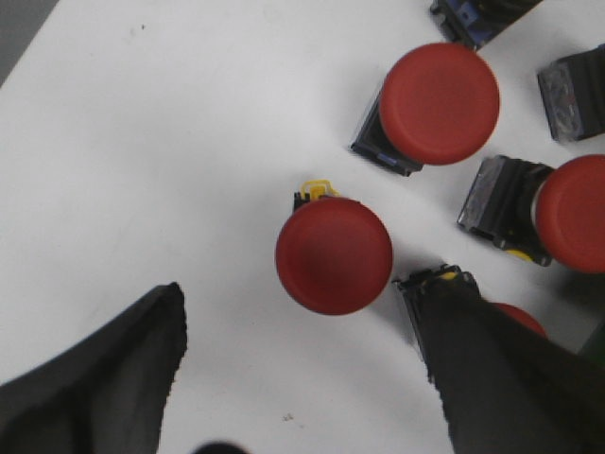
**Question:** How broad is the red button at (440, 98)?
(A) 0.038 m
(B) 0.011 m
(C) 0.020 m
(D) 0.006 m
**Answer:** (A)

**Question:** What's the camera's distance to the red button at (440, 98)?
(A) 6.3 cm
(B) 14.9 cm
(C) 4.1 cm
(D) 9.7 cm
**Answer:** (B)

